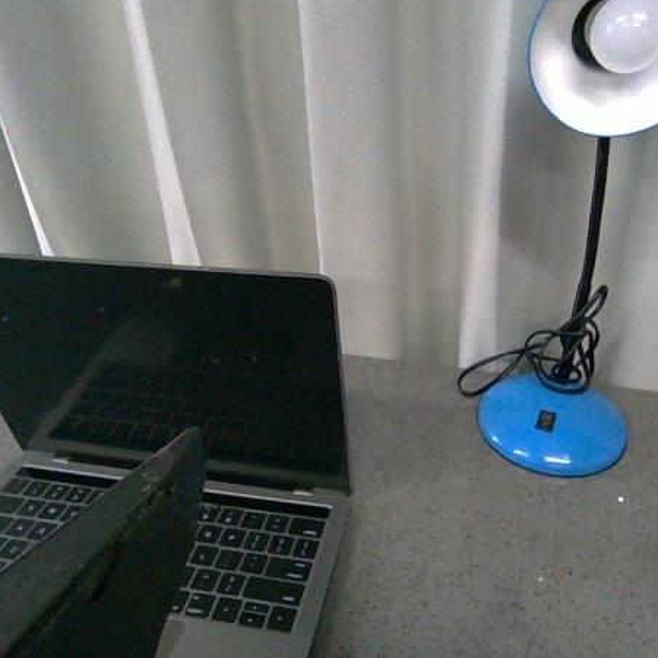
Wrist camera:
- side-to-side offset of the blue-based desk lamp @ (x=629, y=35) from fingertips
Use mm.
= right 143
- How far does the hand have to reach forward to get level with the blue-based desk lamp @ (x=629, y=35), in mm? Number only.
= 324
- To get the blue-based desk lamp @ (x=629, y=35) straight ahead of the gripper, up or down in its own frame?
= up
